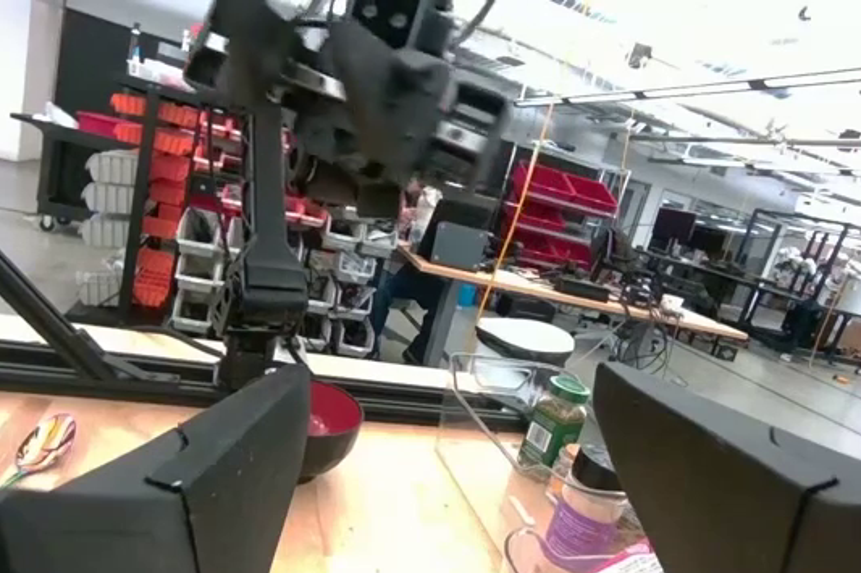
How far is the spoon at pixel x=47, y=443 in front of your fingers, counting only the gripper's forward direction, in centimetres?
25.3 centimetres.
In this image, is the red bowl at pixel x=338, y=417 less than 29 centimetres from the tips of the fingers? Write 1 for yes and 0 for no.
0
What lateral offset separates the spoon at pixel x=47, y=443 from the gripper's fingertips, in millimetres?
Left: 296 millimetres.
